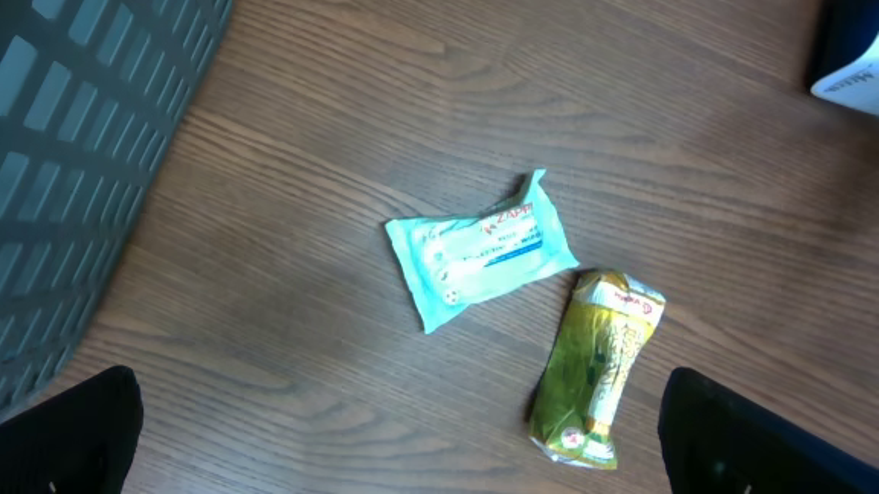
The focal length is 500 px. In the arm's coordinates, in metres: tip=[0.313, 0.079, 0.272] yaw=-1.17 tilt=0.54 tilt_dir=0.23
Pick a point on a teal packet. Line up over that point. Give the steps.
Teal packet: pixel (470, 256)
Going straight down, the gripper lands at: (352, 294)
Error right in the image ≈ 0.082 m
Error up in the image ≈ 0.029 m
Image right, in the arm's axes = (cos(yaw), sin(yaw)) = (cos(-1.17), sin(-1.17)) = (0.390, -0.921)
Image up, in the arm's axes = (-sin(yaw), cos(yaw)) = (0.921, 0.390)
Move = error right × image right + error up × image up = 0.082 × (0.390, -0.921) + 0.029 × (0.921, 0.390) = (0.059, -0.064) m
New position = tip + move = (0.313, 0.079) + (0.059, -0.064) = (0.372, 0.015) m
Length of the move = √(0.059² + (-0.064)²) = 0.087 m
Lined up before moving (within 0.02 m)? 0.087 ≥ 0.02, so no
